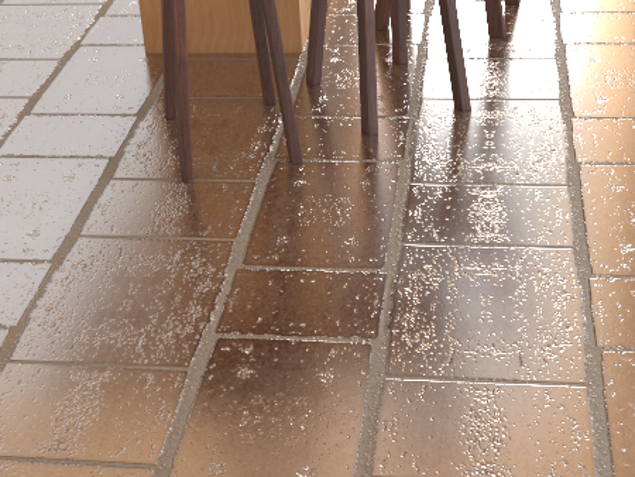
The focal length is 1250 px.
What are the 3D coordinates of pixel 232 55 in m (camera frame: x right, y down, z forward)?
(-0.28, -0.61, 4.11)

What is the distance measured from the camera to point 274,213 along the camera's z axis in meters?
3.21

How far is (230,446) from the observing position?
2460 millimetres

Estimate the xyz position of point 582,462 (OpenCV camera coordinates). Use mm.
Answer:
(489, 411, 2373)

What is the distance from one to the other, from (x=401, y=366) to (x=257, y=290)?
0.44 m

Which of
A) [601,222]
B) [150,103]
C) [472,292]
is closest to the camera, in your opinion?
[472,292]

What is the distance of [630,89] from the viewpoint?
3.72 m

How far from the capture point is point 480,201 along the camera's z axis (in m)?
3.21

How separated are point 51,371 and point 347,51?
5.86 feet

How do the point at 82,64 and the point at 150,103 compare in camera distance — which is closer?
the point at 150,103

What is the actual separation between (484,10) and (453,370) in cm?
203

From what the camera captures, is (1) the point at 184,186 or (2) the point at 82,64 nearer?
(1) the point at 184,186

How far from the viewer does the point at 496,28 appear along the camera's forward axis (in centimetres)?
410

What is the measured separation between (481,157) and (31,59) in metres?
1.65

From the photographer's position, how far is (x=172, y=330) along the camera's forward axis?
9.17ft

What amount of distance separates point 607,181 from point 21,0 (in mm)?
2478

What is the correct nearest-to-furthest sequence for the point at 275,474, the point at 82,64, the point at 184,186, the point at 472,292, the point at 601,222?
1. the point at 275,474
2. the point at 472,292
3. the point at 601,222
4. the point at 184,186
5. the point at 82,64

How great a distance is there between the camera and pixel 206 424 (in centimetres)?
252

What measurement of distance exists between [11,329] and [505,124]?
1.52 metres

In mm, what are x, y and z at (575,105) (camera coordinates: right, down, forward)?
(751, -390, 3651)

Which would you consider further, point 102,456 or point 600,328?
point 600,328

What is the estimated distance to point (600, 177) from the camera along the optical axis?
3279 millimetres

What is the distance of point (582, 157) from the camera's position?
133 inches
